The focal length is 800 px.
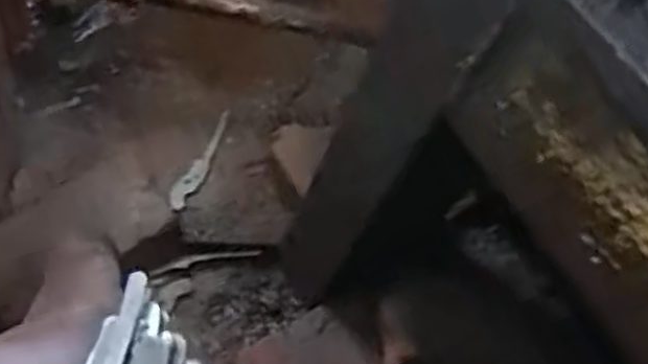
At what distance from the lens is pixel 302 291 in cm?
101.1

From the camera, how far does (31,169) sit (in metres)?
0.97

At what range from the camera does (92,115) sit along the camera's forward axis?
108.4cm

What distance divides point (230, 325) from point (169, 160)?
31.9 centimetres

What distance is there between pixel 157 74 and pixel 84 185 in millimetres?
215

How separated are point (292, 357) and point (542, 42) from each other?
548 mm

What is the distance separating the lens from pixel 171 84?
3.672 feet

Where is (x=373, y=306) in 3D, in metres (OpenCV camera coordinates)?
(0.056, 0.149, 0.979)

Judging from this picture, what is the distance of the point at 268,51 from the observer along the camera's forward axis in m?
1.11

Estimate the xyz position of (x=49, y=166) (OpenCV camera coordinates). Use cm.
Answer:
(-35.3, -2.0, 98.6)

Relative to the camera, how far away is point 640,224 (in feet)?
1.63

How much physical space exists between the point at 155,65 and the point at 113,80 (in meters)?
0.06

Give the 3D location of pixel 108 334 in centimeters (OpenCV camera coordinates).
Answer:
(-11.5, 8.1, 41.5)

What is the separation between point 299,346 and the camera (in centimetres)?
93.5

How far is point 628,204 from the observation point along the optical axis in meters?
0.49

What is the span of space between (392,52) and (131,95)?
1.883ft

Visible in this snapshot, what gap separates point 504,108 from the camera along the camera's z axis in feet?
1.80
